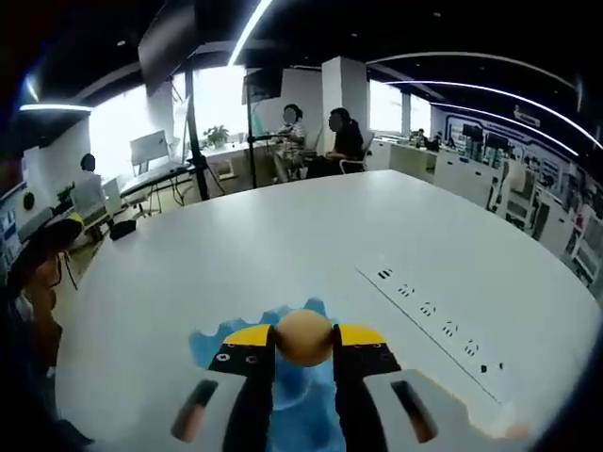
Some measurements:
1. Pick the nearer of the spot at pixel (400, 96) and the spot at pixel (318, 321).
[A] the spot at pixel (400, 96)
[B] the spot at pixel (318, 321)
B
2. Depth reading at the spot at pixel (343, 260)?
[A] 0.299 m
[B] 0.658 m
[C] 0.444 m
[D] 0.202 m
A
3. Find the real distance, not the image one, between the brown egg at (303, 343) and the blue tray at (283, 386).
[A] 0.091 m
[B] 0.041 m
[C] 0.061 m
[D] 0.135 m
C
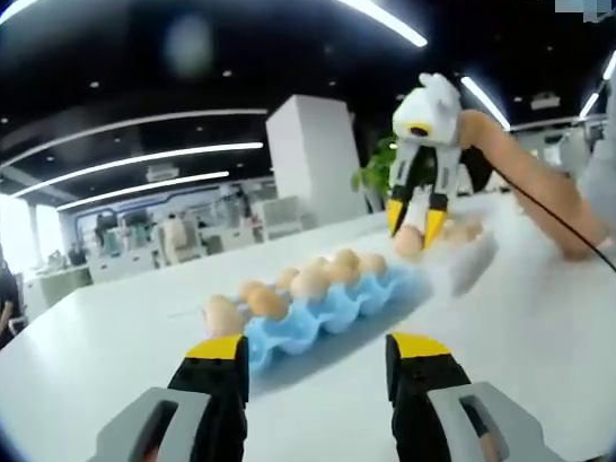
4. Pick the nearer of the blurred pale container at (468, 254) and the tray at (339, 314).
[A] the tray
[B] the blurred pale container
A
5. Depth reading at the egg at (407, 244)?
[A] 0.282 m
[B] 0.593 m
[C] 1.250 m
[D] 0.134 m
A
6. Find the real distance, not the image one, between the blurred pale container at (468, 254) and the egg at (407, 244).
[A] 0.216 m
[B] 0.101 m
B
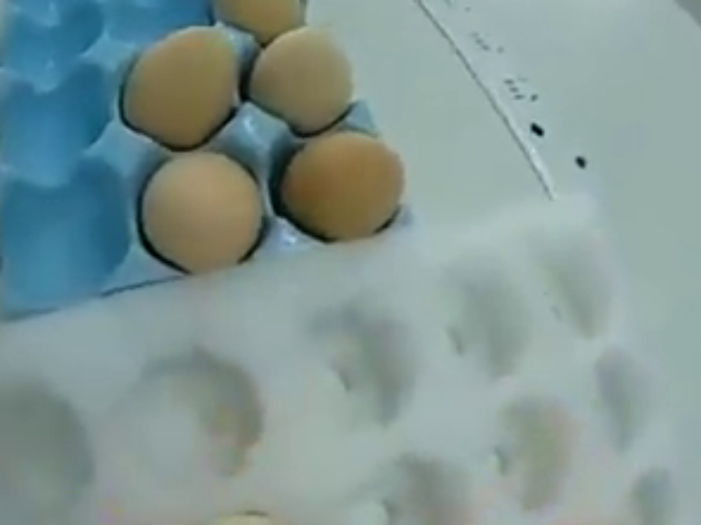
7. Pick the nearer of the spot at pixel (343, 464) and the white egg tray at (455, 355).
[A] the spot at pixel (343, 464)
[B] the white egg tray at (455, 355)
A
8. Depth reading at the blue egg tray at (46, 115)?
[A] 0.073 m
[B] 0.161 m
B
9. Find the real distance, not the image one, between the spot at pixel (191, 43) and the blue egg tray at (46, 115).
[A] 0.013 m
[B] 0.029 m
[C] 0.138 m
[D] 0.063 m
D
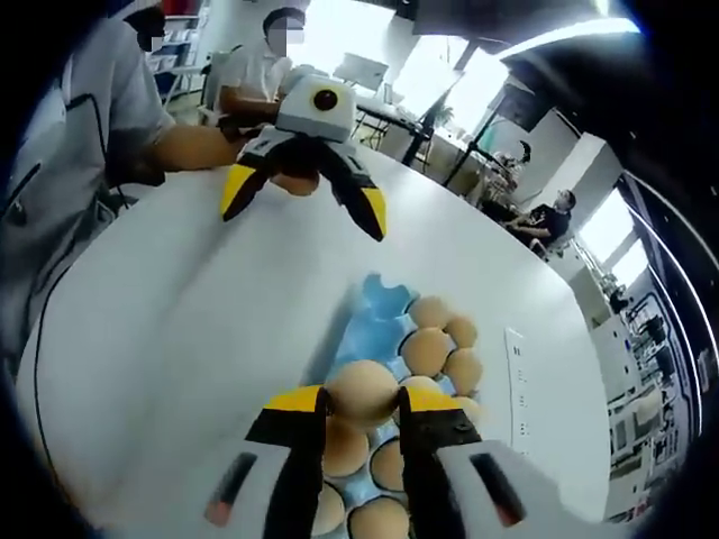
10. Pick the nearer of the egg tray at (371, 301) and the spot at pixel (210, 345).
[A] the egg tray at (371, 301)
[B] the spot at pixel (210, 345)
B
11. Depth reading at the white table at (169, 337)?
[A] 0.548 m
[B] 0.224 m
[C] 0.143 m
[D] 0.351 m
C
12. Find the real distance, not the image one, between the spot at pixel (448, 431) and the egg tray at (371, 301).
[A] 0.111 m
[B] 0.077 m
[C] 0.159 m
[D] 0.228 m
C
